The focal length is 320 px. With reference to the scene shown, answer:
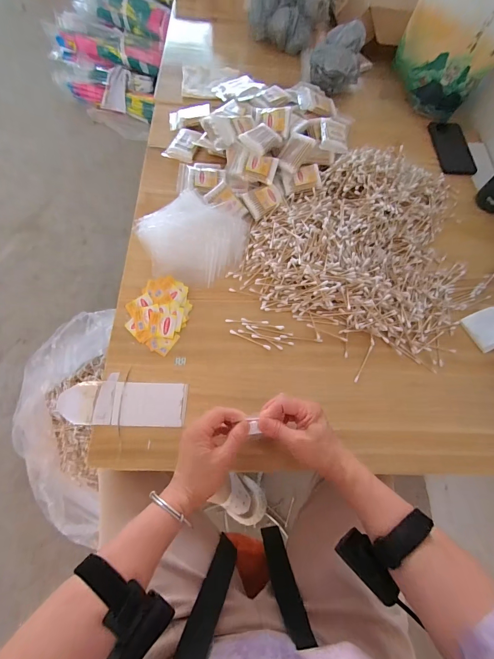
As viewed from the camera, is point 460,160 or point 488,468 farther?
point 460,160

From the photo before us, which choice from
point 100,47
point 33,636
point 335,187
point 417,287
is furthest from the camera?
point 100,47

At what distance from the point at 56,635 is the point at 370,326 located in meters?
0.50

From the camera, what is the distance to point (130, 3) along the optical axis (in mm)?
1263

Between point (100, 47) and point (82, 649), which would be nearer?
point (82, 649)

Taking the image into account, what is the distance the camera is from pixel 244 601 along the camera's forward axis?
38.0 cm

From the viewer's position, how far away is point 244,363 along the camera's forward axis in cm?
50.0

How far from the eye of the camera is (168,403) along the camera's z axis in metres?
0.47

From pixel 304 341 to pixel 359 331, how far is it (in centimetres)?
9.1

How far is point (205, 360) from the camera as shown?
1.632ft

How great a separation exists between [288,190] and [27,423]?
2.779ft

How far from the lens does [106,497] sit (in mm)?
455

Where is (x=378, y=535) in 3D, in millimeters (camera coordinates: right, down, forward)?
(136, 212, 327)

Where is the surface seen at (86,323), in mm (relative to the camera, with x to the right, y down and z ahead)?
(-405, -15, 799)

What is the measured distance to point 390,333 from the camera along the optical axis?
517mm

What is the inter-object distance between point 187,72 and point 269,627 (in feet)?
3.38

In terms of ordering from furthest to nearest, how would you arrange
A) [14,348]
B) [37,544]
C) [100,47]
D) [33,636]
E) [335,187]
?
[100,47] > [14,348] > [37,544] > [335,187] > [33,636]

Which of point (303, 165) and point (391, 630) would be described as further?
point (303, 165)

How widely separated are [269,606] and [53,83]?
2.09 m

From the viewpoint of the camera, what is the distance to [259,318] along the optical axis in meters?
0.52

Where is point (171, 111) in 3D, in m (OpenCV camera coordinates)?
(-0.166, -0.482, 0.702)

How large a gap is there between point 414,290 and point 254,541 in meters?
0.48

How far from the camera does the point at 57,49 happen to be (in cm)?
141.9
